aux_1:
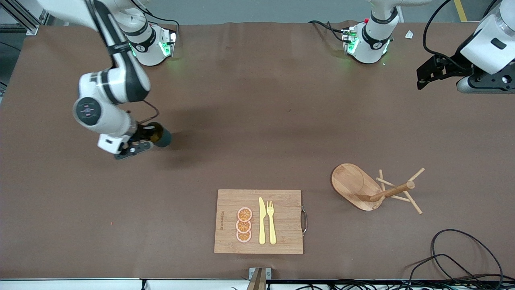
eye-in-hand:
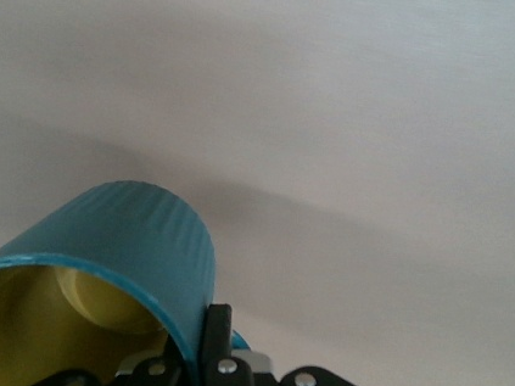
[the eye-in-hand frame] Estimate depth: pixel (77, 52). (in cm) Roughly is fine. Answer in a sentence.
Its depth is about 24 centimeters.

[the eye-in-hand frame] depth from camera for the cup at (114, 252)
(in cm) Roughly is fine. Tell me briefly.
Around 13 centimeters.

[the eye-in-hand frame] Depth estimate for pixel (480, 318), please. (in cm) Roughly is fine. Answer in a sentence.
It's about 30 centimeters away.

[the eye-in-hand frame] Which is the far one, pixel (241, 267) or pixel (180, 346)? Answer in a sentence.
Pixel (241, 267) is farther.

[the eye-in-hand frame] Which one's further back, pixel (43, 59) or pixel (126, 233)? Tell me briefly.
pixel (43, 59)

